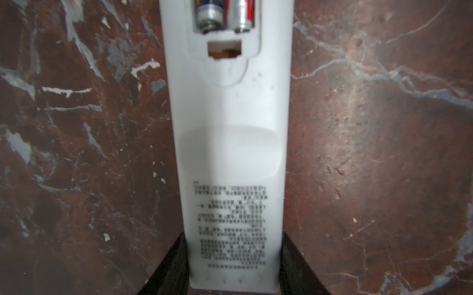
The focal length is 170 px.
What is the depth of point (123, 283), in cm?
12.6
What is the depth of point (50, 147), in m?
0.104
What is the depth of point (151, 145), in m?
0.093
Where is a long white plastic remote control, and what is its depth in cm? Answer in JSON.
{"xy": [229, 94], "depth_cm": 6.2}
